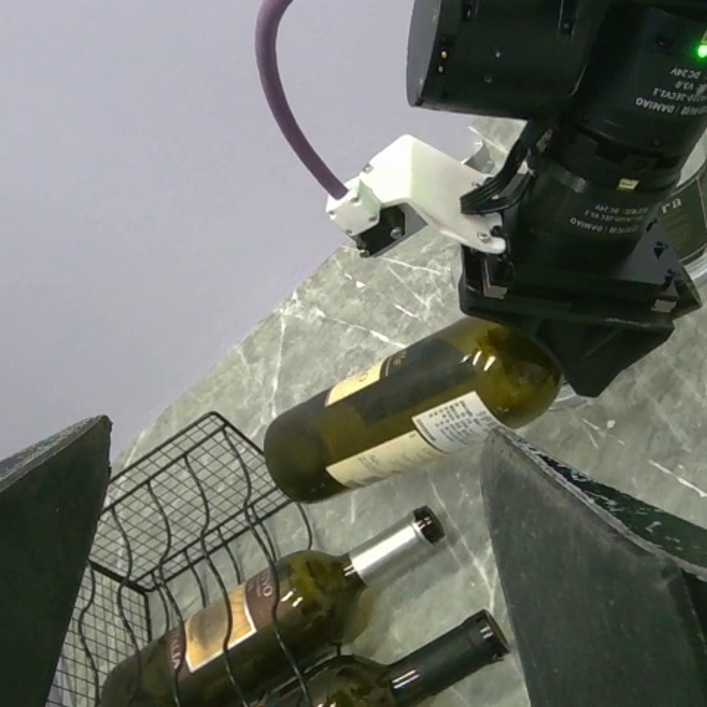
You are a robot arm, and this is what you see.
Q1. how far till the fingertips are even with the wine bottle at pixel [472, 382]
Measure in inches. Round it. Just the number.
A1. 5

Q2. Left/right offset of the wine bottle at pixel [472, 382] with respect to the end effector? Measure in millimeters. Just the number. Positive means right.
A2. +90

